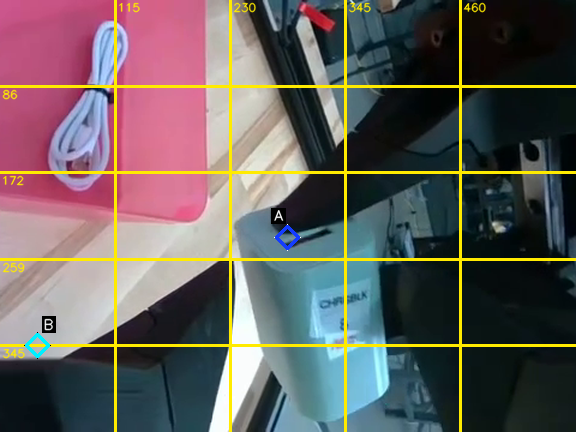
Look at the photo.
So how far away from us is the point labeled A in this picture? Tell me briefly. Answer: It's roughly 100 millimeters from the lens.
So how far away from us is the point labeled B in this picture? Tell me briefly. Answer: About 206 millimeters.
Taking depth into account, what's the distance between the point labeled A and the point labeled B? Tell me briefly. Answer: About 182 millimeters, straight-line.
